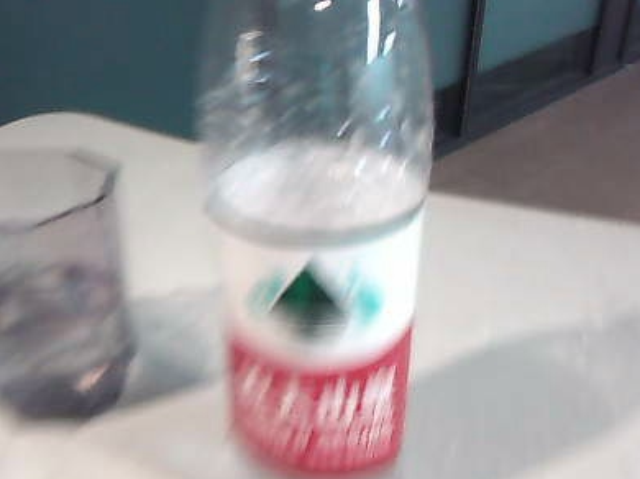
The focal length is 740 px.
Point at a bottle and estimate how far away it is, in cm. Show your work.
Location: (315, 120)
Endpoints: (207, 197), (424, 197)
Size in pixels = 424 − 207 = 217 px
True size ≈ 5.7 cm
Distance from the camera = focal length × true size ÷ size in pixels = 740 × 5.7 ÷ 217 = 19.4 cm
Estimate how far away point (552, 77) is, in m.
2.92
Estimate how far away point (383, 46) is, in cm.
17.4
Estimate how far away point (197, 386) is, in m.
0.35
